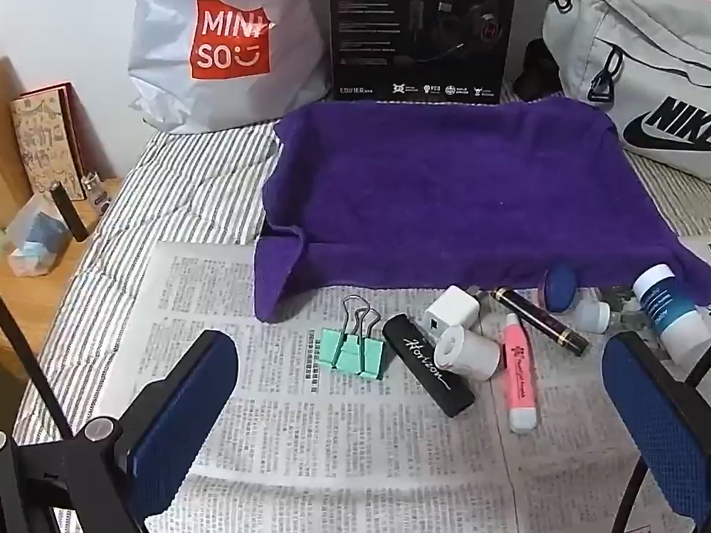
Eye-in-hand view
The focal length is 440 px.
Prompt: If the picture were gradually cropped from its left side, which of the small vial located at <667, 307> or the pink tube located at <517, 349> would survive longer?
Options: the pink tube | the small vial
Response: the small vial

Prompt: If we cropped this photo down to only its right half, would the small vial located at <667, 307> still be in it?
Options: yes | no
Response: yes

